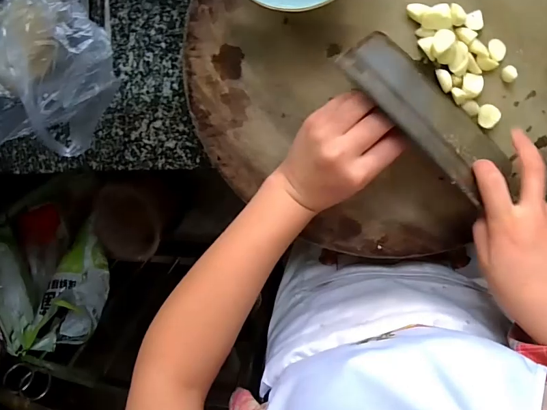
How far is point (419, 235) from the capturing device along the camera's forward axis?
0.400 meters

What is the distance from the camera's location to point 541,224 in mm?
253

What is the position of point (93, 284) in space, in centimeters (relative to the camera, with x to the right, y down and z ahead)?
(-50.3, 20.1, 105.5)

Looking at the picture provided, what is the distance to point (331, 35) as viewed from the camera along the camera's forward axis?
13.51 inches

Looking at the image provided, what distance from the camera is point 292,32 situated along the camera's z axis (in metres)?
0.350

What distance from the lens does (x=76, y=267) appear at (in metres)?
1.087

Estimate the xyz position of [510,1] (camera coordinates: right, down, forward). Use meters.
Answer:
(0.189, -0.181, 0.289)

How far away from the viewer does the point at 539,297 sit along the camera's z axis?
0.808 feet

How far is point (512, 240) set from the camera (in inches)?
10.29

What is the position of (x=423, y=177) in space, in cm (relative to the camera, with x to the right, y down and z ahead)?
(14.3, -2.7, 38.4)

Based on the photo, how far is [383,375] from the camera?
0.209 metres

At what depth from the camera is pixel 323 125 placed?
316 millimetres
